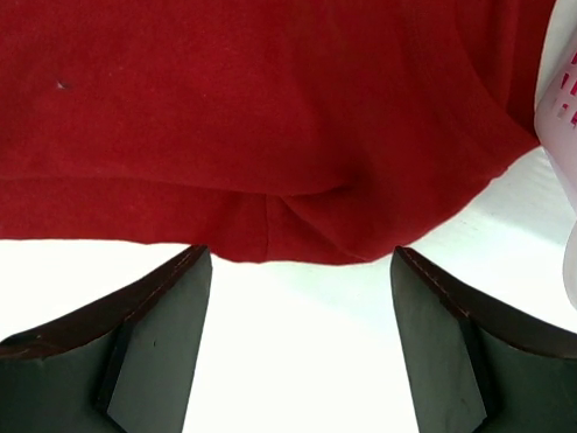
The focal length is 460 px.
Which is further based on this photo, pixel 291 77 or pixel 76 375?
pixel 291 77

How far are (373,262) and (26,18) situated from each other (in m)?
0.199

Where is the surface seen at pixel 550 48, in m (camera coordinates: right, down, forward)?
(0.120, -0.077, 0.201)

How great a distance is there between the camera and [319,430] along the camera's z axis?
1.068ft

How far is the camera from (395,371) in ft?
0.988

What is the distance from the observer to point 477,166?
21.7cm

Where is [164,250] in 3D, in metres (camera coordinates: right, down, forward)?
(-0.064, 0.017, 0.242)

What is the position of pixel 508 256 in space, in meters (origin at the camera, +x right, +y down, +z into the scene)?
(0.126, 0.023, 0.260)

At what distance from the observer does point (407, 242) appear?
0.765 ft

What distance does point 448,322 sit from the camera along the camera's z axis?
90 millimetres

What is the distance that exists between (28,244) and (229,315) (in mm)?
111

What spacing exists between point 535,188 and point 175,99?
188mm

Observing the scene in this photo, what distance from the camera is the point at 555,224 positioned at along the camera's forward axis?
252 millimetres

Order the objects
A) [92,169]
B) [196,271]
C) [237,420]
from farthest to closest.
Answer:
[237,420] > [92,169] > [196,271]

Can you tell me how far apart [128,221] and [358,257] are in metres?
0.116

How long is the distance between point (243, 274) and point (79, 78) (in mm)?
126

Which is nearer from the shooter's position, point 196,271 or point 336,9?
point 196,271

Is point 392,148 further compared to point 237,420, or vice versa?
point 237,420

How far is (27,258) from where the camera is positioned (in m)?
0.240

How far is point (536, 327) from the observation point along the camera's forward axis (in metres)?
0.080

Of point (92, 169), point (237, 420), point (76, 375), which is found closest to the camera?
point (76, 375)

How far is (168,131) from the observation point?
20.5 cm

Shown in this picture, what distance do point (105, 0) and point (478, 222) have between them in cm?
20.9
